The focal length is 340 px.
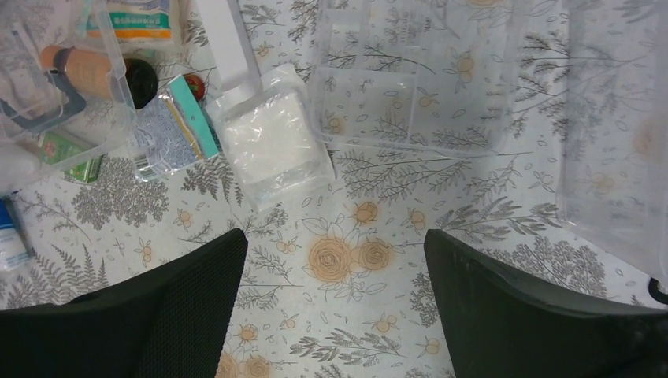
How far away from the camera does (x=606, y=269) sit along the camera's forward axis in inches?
10.59

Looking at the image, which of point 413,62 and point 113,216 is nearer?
point 413,62

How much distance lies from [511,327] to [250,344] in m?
0.32

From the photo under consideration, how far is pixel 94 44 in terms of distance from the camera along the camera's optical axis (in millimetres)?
292

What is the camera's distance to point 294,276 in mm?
324

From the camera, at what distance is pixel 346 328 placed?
0.32 m

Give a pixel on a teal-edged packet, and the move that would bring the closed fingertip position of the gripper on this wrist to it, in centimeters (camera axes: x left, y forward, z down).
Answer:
[177,130], offset (15.0, 17.1, -7.7)

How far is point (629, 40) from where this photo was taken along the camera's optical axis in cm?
25.0

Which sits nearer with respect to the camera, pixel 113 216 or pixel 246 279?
pixel 246 279

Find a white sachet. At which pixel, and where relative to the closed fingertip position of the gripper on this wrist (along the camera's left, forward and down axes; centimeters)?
[271, 145], offset (5.6, 14.7, -6.0)

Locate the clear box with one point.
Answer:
[610,118]

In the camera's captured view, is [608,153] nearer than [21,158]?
Yes

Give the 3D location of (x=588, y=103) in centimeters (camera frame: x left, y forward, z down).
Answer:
(-19.4, 26.0, -6.9)

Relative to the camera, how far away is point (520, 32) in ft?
0.87

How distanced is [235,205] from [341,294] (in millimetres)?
132

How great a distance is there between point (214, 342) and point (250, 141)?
21.2 centimetres

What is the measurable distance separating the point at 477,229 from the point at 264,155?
0.634 ft

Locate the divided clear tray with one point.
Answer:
(410,87)

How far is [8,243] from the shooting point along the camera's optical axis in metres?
0.36

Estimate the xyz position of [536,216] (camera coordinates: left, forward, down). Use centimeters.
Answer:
(-16.2, 27.6, 2.0)

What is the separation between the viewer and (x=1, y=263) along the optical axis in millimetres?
360
